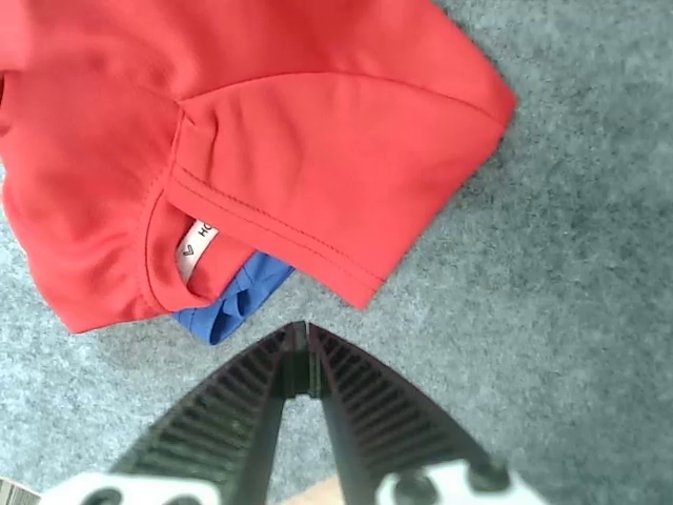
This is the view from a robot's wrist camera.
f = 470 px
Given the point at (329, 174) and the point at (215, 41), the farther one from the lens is the point at (329, 174).
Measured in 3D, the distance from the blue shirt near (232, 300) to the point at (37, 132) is 3.9 inches.
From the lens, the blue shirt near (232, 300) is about 8.5 inches away.
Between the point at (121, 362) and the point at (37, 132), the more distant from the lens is the point at (121, 362).
